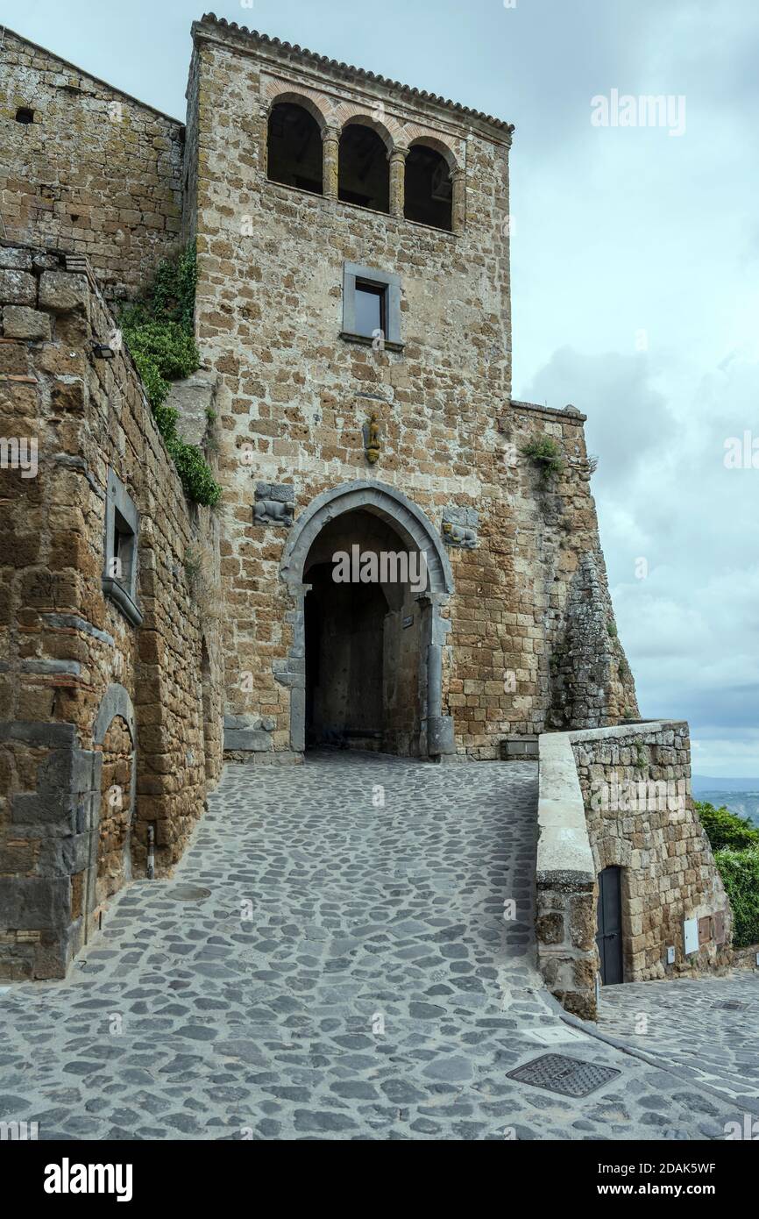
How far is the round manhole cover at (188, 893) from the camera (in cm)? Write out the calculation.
Edge pixels: (166, 892), (209, 896)
Real size ≈ 30.8 cm
Apparent size = sqrt((209 - 166)^2 + (896 - 892)^2) = 43 px
Focal length ≈ 860 px
Distance from the camera = focal length * real size / apparent size = 860 * 30.8 / 43 = 616.0 cm
